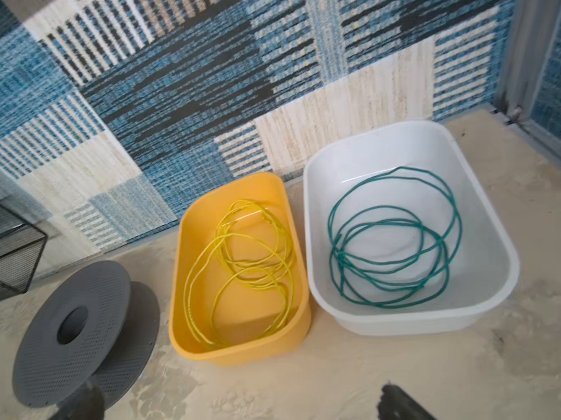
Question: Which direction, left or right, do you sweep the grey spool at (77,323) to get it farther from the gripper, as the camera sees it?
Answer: Left.

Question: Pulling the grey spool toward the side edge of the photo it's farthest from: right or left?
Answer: Right.

